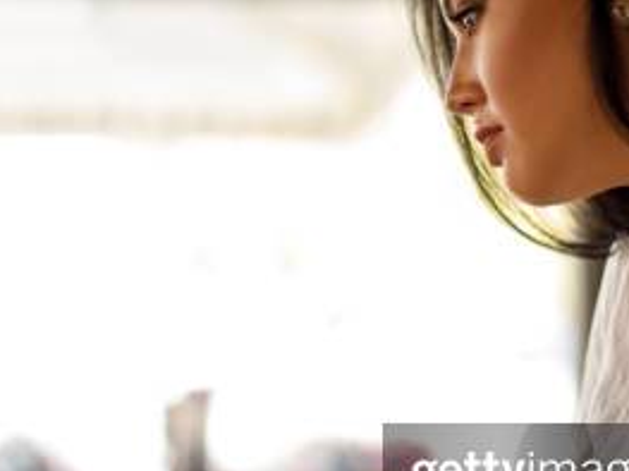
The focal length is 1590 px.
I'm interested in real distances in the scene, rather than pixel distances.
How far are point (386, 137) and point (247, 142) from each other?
0.48 metres

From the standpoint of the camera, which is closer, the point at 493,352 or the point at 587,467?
the point at 587,467

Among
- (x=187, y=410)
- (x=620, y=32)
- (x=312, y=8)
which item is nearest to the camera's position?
(x=620, y=32)

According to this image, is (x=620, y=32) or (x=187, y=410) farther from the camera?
(x=187, y=410)

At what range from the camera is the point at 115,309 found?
5223 mm

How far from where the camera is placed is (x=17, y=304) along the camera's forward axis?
524cm

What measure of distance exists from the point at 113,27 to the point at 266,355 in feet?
4.02

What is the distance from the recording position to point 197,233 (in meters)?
5.35

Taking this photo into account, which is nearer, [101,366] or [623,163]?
[623,163]

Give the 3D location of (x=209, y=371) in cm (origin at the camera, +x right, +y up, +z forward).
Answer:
(-35, -45, 527)

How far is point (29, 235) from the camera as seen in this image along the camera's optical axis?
17.1 feet

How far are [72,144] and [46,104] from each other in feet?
0.73

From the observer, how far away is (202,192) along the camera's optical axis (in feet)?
17.3

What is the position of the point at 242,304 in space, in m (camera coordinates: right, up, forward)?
(-0.24, -0.23, 5.33)

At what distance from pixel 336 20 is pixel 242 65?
1.07ft

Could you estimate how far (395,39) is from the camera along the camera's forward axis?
493cm

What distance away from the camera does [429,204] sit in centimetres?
533

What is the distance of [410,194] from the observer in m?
5.35

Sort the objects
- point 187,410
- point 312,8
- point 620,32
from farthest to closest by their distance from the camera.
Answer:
point 312,8, point 187,410, point 620,32

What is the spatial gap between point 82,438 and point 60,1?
5.20 feet

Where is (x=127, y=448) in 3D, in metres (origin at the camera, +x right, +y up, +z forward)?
(-0.65, -0.74, 5.45)

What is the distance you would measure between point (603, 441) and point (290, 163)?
405cm

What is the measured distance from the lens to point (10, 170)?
510cm
